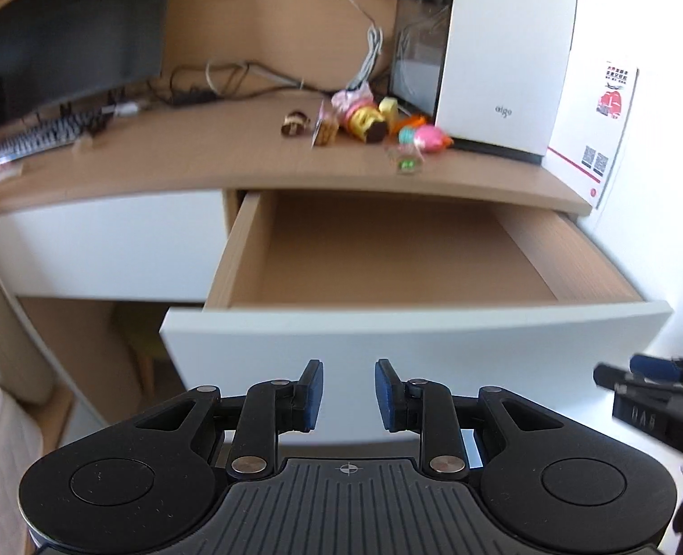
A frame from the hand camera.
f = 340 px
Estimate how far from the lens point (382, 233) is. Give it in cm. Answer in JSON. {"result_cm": 47.8}
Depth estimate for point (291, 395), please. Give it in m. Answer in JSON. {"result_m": 0.095}
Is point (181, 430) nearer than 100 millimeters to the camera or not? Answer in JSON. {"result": true}
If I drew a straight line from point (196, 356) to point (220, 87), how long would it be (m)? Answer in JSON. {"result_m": 0.768}
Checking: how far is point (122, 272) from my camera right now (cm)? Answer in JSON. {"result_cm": 37.2}
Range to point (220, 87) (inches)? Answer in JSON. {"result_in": 28.0}
